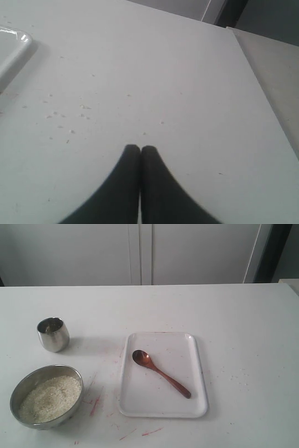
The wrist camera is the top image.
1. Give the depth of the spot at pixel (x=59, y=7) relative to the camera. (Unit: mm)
Depth: 520 mm.
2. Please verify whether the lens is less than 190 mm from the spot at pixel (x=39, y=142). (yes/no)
no
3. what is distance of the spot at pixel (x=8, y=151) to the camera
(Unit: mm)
Its depth is about 265 mm.
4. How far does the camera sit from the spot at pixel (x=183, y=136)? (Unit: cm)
It's 34 cm away.
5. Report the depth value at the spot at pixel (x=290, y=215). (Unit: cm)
The depth is 29 cm.
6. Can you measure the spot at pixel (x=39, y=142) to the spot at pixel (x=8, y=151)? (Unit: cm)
~3 cm
